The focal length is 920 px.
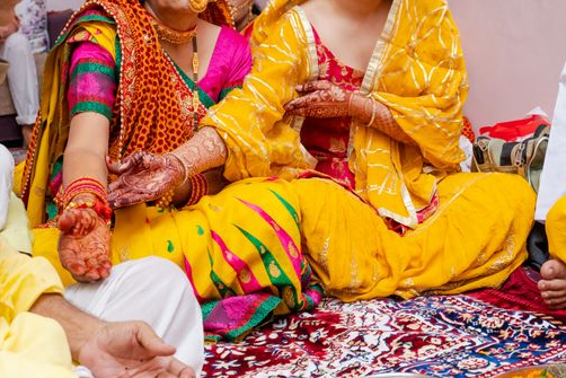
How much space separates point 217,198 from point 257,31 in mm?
930

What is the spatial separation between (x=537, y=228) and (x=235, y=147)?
1.33 metres

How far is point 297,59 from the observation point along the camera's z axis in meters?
3.79

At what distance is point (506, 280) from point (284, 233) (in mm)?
1045

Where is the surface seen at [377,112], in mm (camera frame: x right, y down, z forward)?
(394, -321, 3813)

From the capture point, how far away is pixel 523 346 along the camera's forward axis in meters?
3.13

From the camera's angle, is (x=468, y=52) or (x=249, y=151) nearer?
(x=249, y=151)

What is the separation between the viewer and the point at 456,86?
396cm

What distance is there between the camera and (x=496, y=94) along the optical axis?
195 inches

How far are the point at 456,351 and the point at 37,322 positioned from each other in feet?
5.62

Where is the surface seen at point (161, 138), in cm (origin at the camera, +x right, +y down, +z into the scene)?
(-45, -19, 341)

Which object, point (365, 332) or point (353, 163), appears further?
point (353, 163)

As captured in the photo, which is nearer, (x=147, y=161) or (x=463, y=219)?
(x=147, y=161)

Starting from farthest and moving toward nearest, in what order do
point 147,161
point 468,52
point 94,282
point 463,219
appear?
point 468,52
point 463,219
point 147,161
point 94,282

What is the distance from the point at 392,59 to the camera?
3.88m

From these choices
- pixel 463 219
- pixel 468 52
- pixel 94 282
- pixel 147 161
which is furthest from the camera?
pixel 468 52

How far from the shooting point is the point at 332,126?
13.0ft

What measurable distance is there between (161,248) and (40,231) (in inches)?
17.0

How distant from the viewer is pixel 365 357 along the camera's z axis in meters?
3.05

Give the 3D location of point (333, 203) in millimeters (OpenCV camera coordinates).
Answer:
(195, 56, 3560)

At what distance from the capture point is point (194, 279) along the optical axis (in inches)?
128

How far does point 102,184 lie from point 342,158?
1292mm

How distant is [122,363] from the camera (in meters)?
1.94
